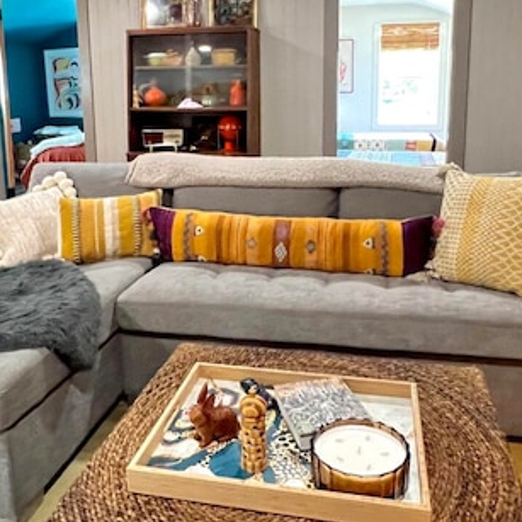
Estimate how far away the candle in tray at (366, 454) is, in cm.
114.7
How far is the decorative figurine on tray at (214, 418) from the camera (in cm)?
128.9
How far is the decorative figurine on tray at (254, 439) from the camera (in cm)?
120.8
